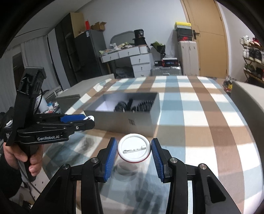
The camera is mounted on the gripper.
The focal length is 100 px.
further back: the point at (147, 182) or the box near (125, 123) = box near (125, 123)
the checked tablecloth near (206, 131) depth from viewpoint (cm) = 18.5
Distance (the checked tablecloth near (206, 131), the box near (125, 123)) (cm) = 18.3
viewer distance to the point at (130, 75) (cm) = 195.1
dist the point at (111, 80) to the point at (93, 92) (cm) = 19.2
depth reading for the point at (93, 92) (cm) = 54.9
the point at (152, 43) camera depth (cm) = 153.3
